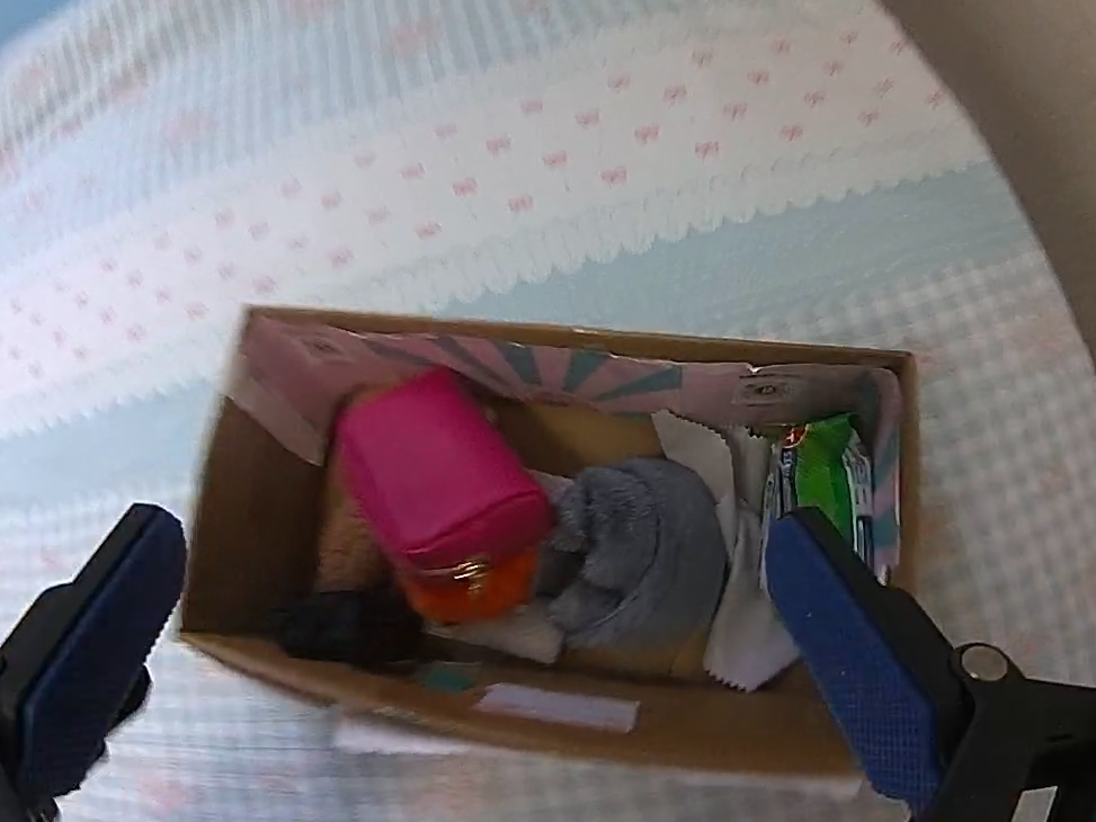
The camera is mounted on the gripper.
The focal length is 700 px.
Taking max over x of the image's centre point and the cardboard box @ (265,480), which would be picked, the centre or the object?
Answer: the centre
Using clock directions with 12 straight ahead, is the cardboard box @ (265,480) nearer 9 o'clock or 3 o'clock for someone in front of the camera facing it?
Answer: 3 o'clock
